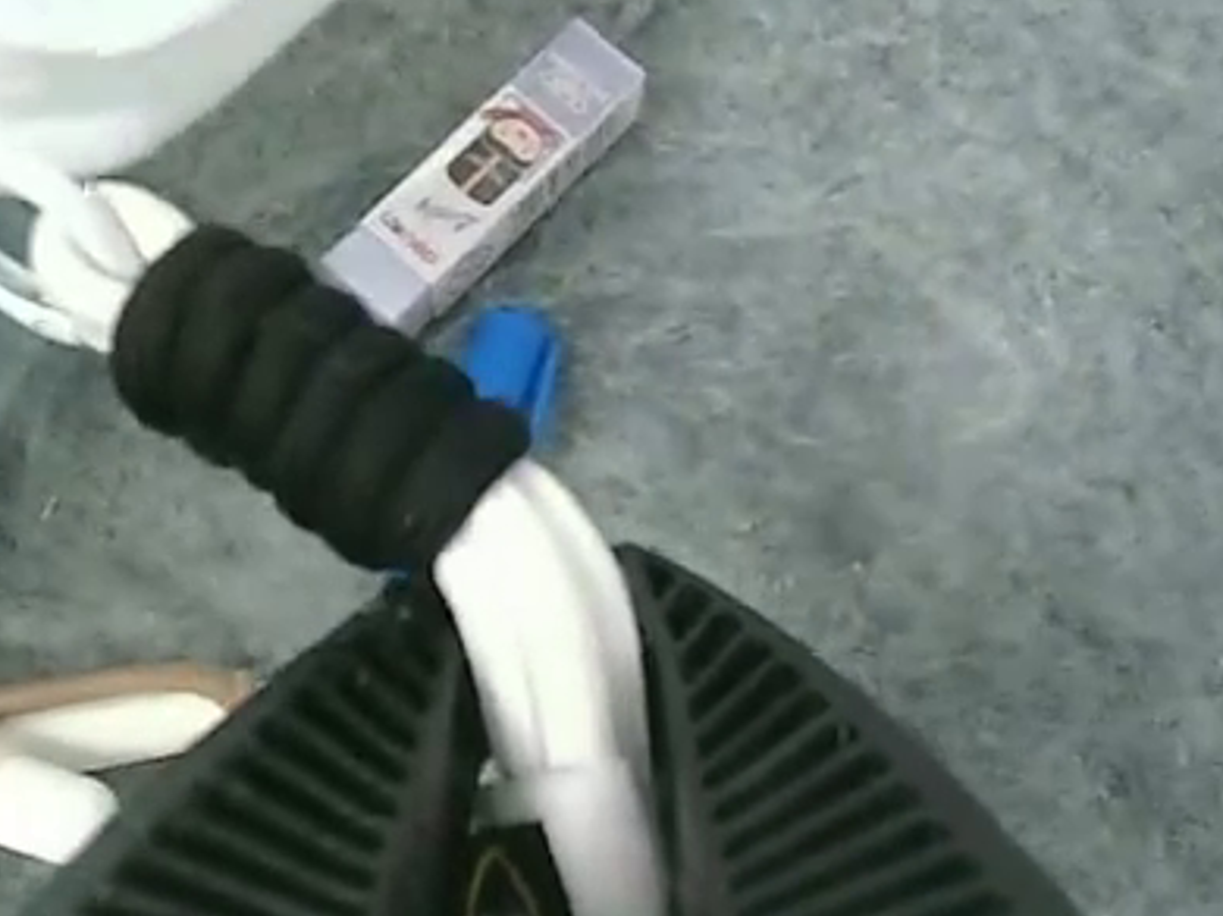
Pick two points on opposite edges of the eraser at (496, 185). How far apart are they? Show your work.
Physical size ~ 1.9 cm
Edge pixels: (449, 138), (531, 220)
Size in pixels = sqrt((531 - 449)**2 + (220 - 138)**2) = 116 px
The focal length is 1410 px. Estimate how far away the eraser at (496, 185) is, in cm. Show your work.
Depth = focal length * physical size / size in pixels = 1410 * 1.9 / 116 = 23.1 cm
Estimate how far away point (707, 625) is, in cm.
11.6
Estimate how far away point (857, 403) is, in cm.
24.3
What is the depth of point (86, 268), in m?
0.115
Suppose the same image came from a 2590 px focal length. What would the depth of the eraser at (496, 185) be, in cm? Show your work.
Depth = focal length * physical size / size in pixels = 2590 * 1.9 / 116 = 42.4 cm
